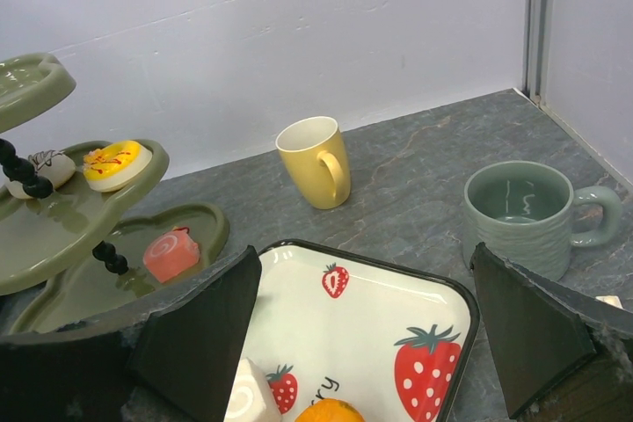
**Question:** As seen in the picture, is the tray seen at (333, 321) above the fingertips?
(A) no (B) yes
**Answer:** (A)

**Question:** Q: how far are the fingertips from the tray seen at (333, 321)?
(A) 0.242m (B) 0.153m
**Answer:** (A)

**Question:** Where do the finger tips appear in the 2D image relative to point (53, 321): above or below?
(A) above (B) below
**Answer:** (A)

